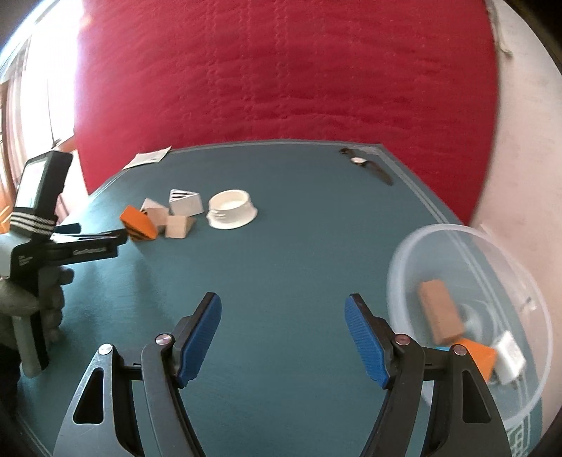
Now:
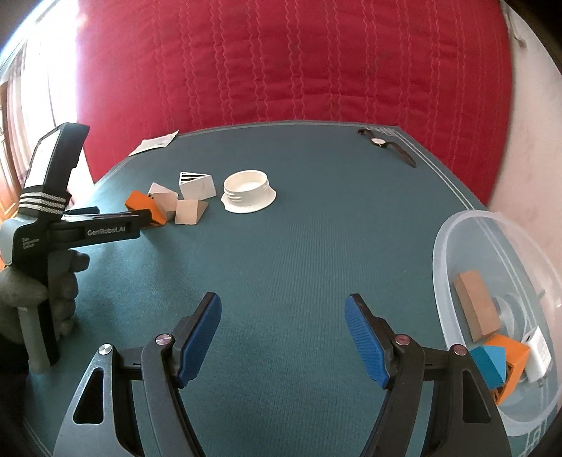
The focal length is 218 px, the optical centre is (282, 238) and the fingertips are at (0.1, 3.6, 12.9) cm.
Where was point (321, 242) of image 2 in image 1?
[296, 255]
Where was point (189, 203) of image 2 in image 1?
[178, 219]
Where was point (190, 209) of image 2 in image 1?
[179, 224]
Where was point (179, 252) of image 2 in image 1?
[167, 263]
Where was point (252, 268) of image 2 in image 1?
[233, 278]
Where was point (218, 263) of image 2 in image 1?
[203, 273]
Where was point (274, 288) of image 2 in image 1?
[256, 295]
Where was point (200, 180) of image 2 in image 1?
[189, 197]
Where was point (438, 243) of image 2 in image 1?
[398, 254]
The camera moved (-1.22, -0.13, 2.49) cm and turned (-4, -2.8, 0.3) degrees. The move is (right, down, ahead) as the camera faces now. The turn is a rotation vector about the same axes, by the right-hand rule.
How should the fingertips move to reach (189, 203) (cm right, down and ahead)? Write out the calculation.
Match in image 1: (178, 219)
Lens distortion: small
Without the rotation = (178, 219) rotated by (4, 2.8, -0.3) degrees = (190, 205)
Parallax in y = 205 − 203 = 2 px, too small to triangulate
Estimated depth ≈ 22.4 cm
Right of the camera ≈ -10.4 cm
Down from the camera ≈ -4.0 cm
From the fingertips = (right, down, depth) − fingertips = (-10.4, -4.0, 22.4) − (0.1, 3.6, 12.9) = (-10.5, -7.6, 9.5) cm
Would closing now pinch that exact spot? no
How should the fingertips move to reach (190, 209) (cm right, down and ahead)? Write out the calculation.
Match in image 1: (179, 224)
Lens distortion: small
Without the rotation = (179, 224) rotated by (4, 2.8, -0.3) degrees = (191, 210)
Parallax in x = 191 − 190 = 1 px, too small to triangulate
Estimated depth ≈ 22.4 cm
Right of the camera ≈ -10.1 cm
Down from the camera ≈ -3.3 cm
From the fingertips = (right, down, depth) − fingertips = (-10.1, -3.3, 22.4) − (0.1, 3.6, 12.9) = (-10.2, -6.9, 9.5) cm
Would closing now pinch that exact spot? no
